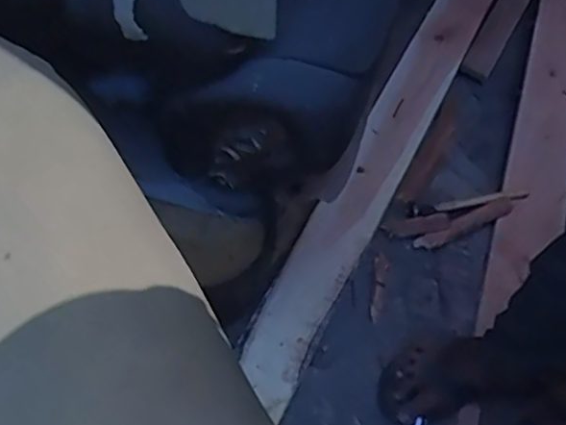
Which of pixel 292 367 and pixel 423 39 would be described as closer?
pixel 292 367

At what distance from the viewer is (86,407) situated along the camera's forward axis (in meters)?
0.36

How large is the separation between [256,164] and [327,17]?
18.4cm

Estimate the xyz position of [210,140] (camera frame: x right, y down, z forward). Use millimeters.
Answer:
(-85, -84, 776)

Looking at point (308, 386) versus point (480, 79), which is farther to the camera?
point (480, 79)

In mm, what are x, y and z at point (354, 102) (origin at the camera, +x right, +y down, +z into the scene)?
(80, -125, 752)

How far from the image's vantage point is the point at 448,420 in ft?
3.35

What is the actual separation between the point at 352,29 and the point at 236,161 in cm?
20.2

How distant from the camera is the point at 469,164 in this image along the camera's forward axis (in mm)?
1342

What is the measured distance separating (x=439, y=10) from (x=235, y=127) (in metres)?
1.00

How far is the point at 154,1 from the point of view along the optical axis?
0.62 meters

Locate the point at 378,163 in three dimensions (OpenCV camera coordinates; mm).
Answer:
(180, -93, 1271)

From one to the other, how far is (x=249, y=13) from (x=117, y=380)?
41.7 centimetres

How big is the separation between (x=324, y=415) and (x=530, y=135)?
70.9cm

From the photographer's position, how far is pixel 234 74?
2.226ft

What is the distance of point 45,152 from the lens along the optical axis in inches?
18.12

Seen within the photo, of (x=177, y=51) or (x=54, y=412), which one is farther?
(x=177, y=51)

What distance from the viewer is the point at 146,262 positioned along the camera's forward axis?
0.46 meters

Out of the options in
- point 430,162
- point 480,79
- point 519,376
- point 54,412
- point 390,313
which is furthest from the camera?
point 480,79

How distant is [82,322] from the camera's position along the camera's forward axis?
15.03 inches

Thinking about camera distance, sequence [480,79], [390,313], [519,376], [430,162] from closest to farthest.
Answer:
[519,376] < [390,313] < [430,162] < [480,79]

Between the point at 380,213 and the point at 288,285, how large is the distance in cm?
23.2

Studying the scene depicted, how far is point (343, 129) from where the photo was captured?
747 millimetres
